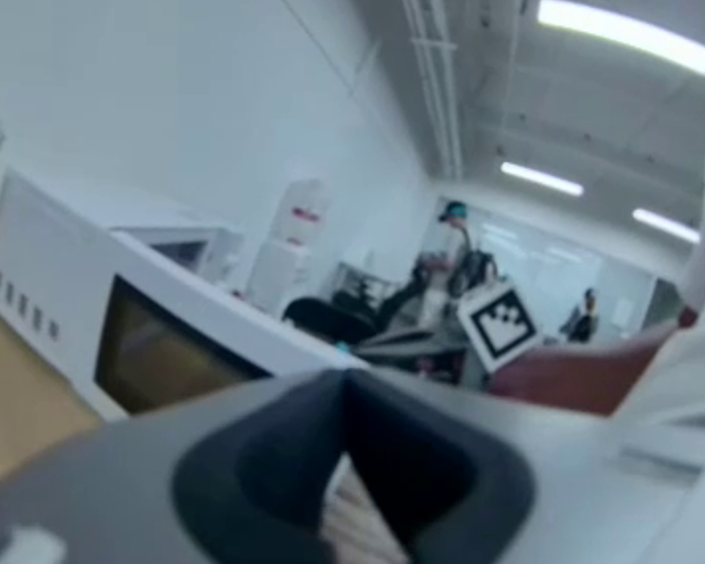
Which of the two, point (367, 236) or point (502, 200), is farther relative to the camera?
point (502, 200)

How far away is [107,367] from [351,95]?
2.538 m

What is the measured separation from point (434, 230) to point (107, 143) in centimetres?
585.8

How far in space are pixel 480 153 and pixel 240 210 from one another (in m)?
5.357

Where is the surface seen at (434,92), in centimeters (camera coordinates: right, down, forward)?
(91.1, -199.6, 271.5)

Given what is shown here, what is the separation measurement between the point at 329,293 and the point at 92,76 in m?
3.051

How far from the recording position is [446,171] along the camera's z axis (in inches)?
208.36

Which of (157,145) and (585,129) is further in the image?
(585,129)

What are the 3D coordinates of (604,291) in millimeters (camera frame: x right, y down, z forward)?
(4691, 374, 4735)

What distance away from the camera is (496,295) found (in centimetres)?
27.4

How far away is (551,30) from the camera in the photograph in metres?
2.227

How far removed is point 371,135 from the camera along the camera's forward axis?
110.87 inches

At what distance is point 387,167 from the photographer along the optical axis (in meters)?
3.516

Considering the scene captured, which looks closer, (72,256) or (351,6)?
(72,256)

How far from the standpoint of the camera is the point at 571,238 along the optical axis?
4.946 metres

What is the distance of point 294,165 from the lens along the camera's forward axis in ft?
6.383

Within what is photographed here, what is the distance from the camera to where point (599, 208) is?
4.767 m

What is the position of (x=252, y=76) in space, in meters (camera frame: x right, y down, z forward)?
(-0.528, -1.067, 1.274)

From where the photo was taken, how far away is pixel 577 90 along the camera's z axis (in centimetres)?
297.9

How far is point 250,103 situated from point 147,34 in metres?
0.670

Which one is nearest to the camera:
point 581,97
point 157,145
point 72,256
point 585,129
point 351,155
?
point 72,256

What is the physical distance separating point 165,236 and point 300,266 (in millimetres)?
1605

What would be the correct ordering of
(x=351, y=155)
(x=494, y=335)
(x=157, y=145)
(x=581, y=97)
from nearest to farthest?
(x=494, y=335), (x=157, y=145), (x=351, y=155), (x=581, y=97)
